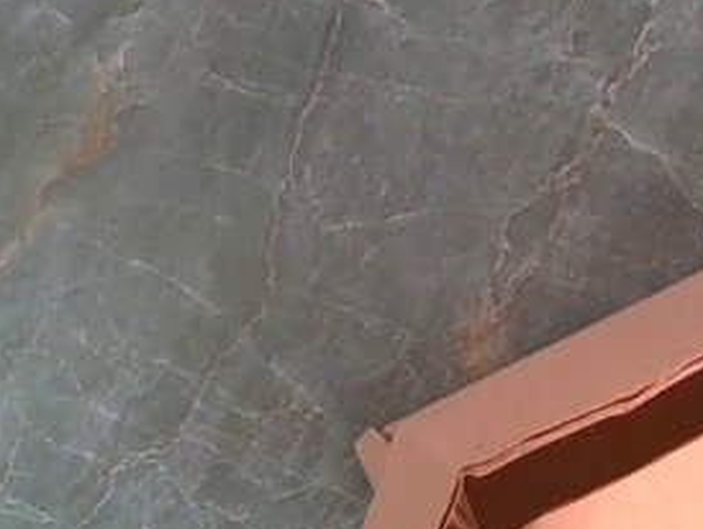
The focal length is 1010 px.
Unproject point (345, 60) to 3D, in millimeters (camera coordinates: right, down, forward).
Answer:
(-1, -47, 233)

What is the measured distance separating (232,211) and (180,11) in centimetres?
4.8

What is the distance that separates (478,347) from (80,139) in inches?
3.94

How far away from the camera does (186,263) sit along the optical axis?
22.5 centimetres

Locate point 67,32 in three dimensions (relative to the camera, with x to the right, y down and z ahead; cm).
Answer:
(-6.3, -5.2, 22.9)

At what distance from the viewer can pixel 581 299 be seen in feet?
0.757

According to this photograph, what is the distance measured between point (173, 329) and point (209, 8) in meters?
0.073

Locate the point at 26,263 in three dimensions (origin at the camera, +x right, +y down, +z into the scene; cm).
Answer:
(-7.0, 0.0, 22.3)

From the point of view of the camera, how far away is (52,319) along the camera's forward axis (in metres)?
0.222

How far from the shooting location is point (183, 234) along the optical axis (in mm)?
226

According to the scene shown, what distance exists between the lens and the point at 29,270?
0.223 meters

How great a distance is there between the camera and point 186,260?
22.5 cm

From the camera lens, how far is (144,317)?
0.223 meters

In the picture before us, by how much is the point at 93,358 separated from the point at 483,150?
0.099m

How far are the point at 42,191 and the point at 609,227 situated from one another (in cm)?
12.9

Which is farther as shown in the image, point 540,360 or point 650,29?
point 650,29

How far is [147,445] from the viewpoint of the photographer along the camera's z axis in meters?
0.220

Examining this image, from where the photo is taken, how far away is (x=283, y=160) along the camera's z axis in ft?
0.752

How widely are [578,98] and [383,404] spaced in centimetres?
8.5

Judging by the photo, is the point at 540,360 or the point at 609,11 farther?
the point at 609,11
